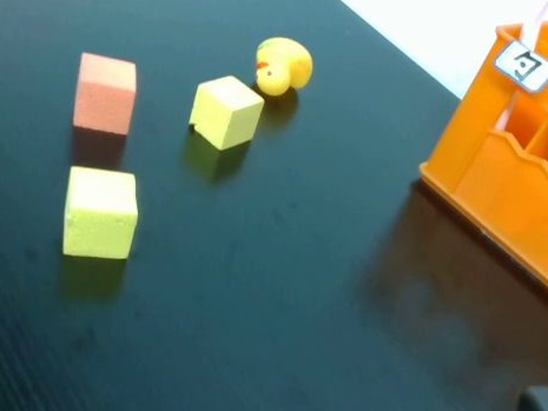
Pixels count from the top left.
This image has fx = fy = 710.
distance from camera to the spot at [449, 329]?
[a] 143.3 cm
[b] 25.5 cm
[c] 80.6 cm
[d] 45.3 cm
[d] 45.3 cm
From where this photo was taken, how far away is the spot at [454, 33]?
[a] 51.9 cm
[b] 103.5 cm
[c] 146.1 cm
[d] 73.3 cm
[d] 73.3 cm
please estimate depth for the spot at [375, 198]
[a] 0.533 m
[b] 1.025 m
[a] 0.533 m
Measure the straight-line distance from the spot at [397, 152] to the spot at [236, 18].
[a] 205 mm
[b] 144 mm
[a] 205 mm
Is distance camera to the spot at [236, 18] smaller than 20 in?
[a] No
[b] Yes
[a] No
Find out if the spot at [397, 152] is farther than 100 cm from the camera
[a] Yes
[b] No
[b] No
